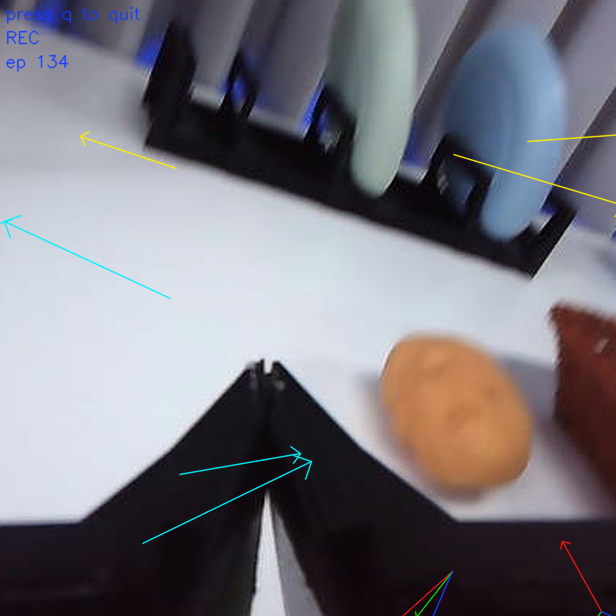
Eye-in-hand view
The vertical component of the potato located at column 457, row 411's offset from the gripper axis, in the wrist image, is 11.7 centimeters down.
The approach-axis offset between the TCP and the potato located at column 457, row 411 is 16.7 centimeters.
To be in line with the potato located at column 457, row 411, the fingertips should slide 9.0 centimeters to the right.
